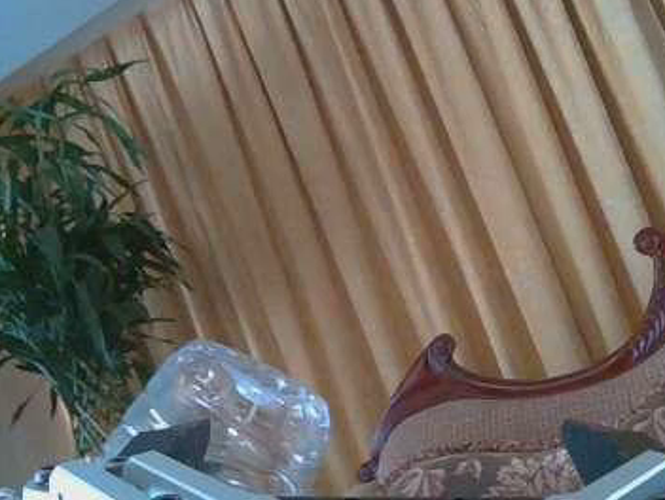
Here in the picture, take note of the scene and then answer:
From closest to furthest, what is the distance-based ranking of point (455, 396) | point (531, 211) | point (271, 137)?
1. point (455, 396)
2. point (531, 211)
3. point (271, 137)

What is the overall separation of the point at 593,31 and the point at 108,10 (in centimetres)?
161.6

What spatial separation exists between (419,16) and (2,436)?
2.119 metres

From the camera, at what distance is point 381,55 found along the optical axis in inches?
95.44

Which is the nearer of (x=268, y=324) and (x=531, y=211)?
(x=531, y=211)

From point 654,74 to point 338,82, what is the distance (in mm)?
989

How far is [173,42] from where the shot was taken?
274.5 cm

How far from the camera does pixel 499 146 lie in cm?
228.5

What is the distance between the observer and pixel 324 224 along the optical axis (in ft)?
8.409

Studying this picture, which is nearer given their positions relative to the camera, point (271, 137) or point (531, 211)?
point (531, 211)

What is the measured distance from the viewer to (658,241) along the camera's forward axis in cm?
163.3

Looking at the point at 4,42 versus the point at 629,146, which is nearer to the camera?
the point at 629,146

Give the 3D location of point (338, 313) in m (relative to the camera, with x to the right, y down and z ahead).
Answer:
(0.022, 0.221, 2.577)

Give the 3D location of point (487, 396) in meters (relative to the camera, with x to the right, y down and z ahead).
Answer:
(0.384, 0.363, 1.815)

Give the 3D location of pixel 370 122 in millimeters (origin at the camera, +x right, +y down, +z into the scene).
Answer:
(127, -423, 2462)

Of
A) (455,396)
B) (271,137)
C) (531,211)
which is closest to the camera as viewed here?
(455,396)

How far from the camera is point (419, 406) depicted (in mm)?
1887

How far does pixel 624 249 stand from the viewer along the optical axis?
7.016 feet

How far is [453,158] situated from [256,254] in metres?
0.796

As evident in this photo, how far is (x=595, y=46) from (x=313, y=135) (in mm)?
949

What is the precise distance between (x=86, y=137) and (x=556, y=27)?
1704 millimetres

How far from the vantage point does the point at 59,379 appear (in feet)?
6.970

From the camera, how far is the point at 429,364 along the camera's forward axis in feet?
6.168
